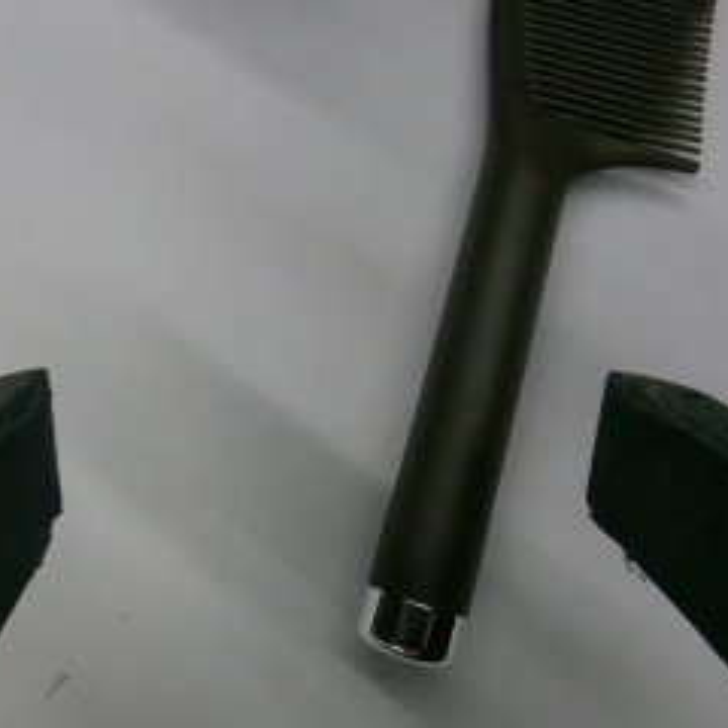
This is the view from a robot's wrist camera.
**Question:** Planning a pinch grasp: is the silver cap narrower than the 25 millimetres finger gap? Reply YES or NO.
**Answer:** YES

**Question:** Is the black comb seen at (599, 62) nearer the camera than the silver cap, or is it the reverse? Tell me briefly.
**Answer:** Looks like the silver cap.

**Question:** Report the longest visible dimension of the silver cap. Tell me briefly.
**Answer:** 18 millimetres end to end.

